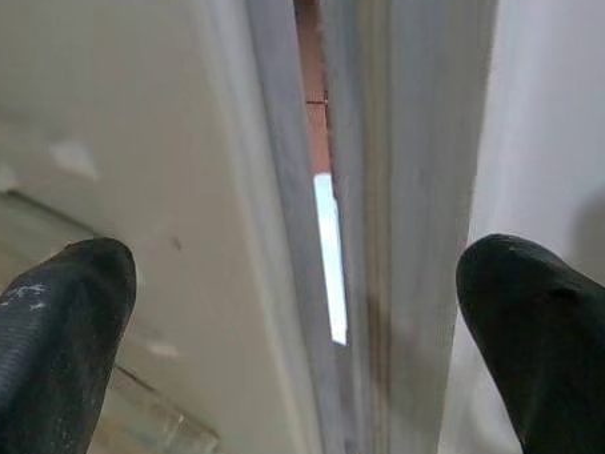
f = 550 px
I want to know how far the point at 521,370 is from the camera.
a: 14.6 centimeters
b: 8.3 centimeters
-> b
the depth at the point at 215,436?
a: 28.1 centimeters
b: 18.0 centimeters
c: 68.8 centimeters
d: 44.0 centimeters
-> a
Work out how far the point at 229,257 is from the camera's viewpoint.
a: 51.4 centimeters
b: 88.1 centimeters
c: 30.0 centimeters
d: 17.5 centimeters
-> d
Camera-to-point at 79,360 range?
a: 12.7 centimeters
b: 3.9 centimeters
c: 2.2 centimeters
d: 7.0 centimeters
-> d
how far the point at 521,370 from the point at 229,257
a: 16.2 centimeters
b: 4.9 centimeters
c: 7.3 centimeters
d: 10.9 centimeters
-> d
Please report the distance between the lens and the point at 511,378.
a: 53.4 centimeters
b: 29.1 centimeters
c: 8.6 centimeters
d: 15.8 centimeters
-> c
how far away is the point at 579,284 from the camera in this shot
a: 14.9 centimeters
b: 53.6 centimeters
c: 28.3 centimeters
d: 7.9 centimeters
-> d
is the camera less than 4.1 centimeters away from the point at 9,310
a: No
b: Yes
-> a
